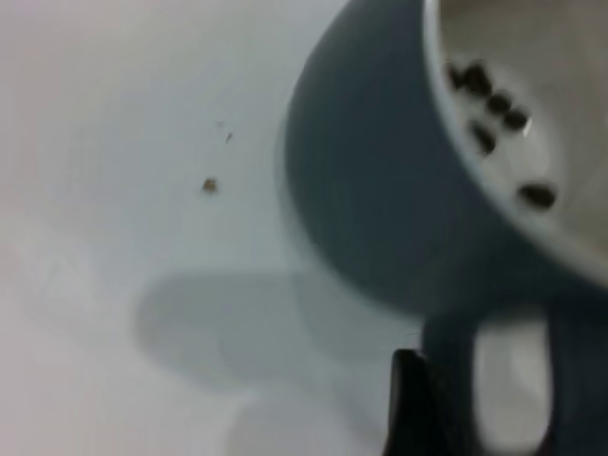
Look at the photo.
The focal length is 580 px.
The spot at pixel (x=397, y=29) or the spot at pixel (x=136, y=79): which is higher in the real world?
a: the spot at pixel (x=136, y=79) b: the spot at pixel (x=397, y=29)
b: the spot at pixel (x=397, y=29)
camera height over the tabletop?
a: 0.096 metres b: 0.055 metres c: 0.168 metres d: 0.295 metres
c: 0.168 metres
